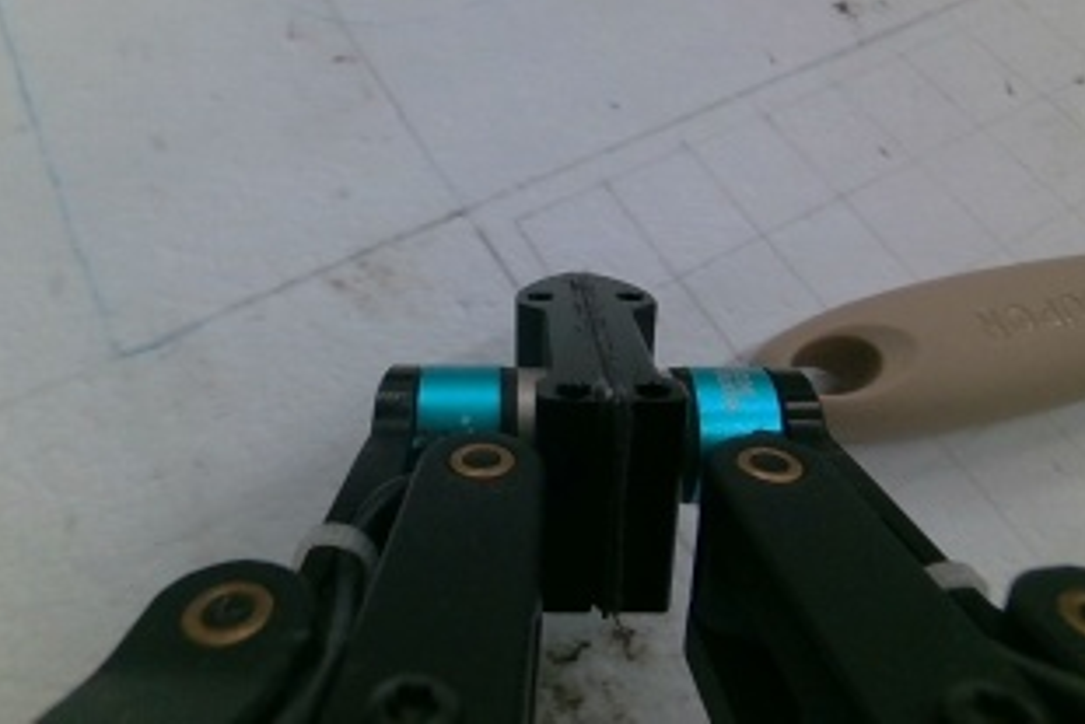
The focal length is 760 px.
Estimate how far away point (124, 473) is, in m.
0.116
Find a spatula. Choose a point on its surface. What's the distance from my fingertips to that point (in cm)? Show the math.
Where the fingertips would meet: pixel (569, 354), depth ≈ 11.4 cm
Spatula: pixel (1023, 330), depth ≈ 11.4 cm
Forward = object depth - fingertip depth = 11.4 - 11.4 = 0.0 cm
Right of the fingertips ≈ 6.9 cm
Down from the fingertips ≈ -0.3 cm
Distance = sqrt(forward^2 + right^2 + down^2) = sqrt(0.0^2 + 6.9^2 + (-0.3)^2) = 6.9 cm
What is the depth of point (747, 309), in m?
0.134
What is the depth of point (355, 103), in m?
0.156
